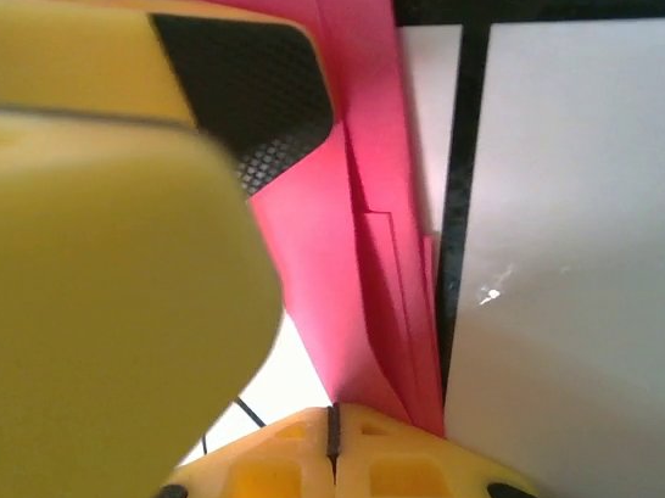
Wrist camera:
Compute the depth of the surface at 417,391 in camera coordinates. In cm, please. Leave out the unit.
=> 7.7
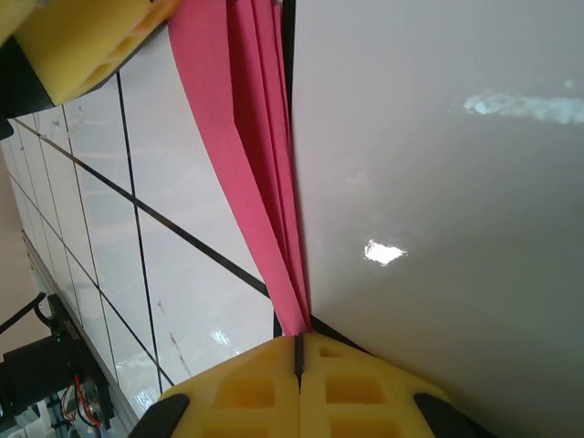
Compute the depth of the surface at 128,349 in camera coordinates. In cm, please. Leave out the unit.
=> 25.1
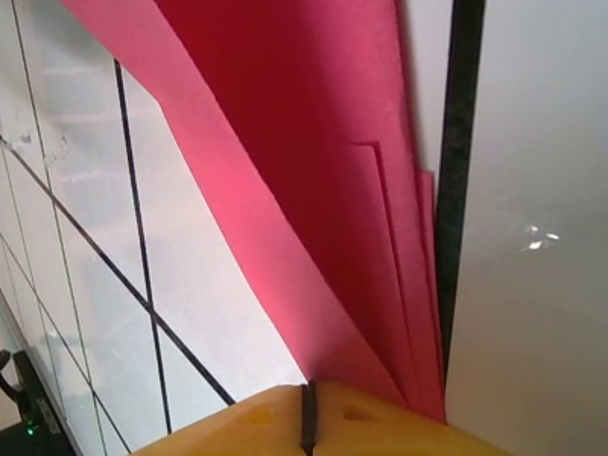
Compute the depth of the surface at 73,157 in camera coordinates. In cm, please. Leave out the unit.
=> 19.3
